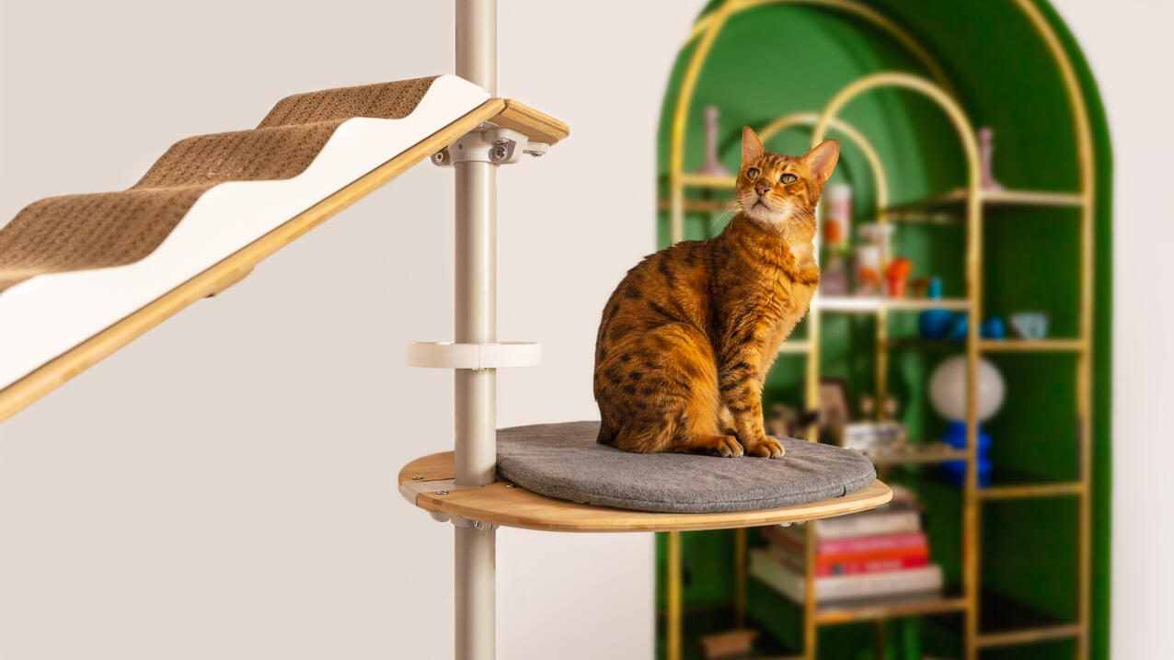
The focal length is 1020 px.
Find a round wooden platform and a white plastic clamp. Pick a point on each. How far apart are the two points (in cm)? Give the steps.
Round wooden platform: pixel (586, 515), depth ≈ 95.2 cm
White plastic clamp: pixel (473, 354), depth ≈ 110.3 cm
Offset in the image plane ≈ 19.1 cm
Depth offset = 110.3 - 95.2 = 15.1 cm
Total distance = sqrt(offset in the image plane^2 + depth offset^2) = sqrt(19.1^2 + 15.1^2) = 24.3 cm
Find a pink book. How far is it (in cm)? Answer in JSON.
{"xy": [872, 543], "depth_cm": 215.1}
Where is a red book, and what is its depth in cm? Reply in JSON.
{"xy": [850, 565], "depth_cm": 212.0}
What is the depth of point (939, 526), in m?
2.498
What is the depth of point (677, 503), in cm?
95.5
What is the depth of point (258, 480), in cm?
157.8
